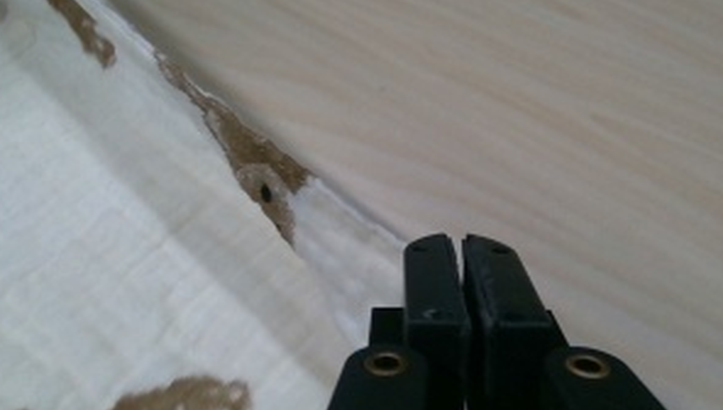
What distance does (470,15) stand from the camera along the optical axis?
10.22 inches

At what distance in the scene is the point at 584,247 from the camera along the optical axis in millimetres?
176

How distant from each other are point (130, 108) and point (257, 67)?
0.191 feet

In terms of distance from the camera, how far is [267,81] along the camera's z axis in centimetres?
24.6

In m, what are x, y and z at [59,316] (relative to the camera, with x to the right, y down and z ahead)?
(-0.102, 0.038, 0.185)

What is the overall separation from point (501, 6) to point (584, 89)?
67 mm

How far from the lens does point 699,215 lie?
178mm

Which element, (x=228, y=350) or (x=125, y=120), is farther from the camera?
(x=125, y=120)

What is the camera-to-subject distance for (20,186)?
0.224m

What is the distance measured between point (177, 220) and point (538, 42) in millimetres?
174

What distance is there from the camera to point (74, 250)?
0.201 meters

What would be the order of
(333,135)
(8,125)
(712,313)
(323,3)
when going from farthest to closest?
(323,3) → (8,125) → (333,135) → (712,313)

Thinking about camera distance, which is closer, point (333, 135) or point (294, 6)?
point (333, 135)

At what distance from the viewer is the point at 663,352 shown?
0.151m

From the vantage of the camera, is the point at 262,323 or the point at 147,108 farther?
the point at 147,108

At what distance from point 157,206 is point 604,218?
0.545 feet

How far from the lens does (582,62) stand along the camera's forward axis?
0.761 feet

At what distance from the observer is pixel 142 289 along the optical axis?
0.615 feet

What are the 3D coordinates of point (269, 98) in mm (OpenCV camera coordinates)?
(-39, -46, 239)

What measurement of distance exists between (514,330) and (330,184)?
0.463 ft

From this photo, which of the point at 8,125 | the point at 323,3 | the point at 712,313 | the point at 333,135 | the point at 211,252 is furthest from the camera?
the point at 323,3

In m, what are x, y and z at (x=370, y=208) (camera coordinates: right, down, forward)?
(0.004, 0.002, 0.197)

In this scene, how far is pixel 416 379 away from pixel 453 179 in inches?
5.58
